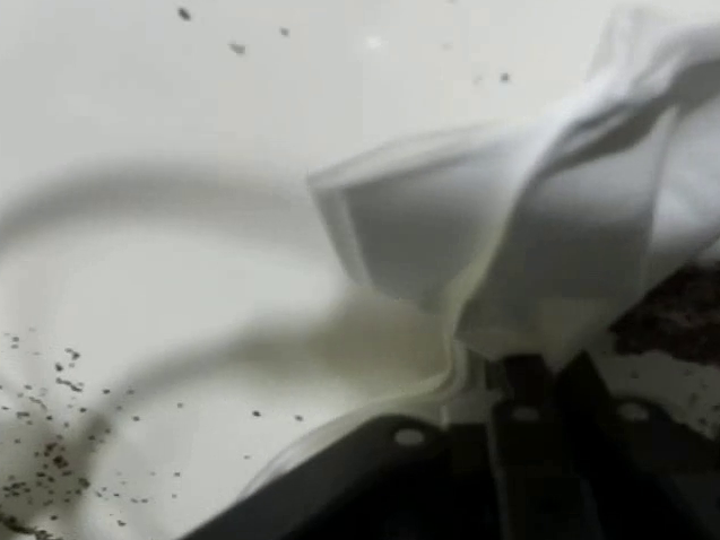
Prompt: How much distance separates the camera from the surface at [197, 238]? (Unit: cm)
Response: 16.8 centimetres.

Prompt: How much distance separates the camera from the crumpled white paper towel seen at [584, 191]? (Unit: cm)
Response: 13.3 centimetres.

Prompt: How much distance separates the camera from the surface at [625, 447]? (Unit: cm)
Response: 11.8 centimetres.

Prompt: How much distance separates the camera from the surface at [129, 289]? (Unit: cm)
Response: 17.7 centimetres.

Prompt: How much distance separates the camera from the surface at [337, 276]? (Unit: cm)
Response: 16.7 centimetres.

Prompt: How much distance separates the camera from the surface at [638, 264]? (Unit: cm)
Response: 14.0 centimetres.

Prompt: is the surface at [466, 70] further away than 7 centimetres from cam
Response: Yep.

